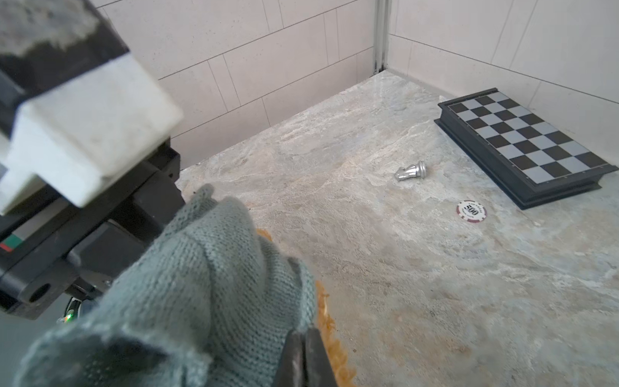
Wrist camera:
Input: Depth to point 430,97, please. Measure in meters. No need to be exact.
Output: The depth is 0.63 meters.
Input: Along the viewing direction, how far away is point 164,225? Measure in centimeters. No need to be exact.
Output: I'd say 12 centimeters.
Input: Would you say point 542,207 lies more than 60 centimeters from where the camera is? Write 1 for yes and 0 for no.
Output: 0
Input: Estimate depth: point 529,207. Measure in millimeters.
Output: Roughly 407 millimeters.
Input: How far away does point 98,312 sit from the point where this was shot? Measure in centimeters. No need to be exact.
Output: It's about 7 centimeters away.
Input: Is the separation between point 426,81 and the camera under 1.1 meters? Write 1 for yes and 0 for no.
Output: 1
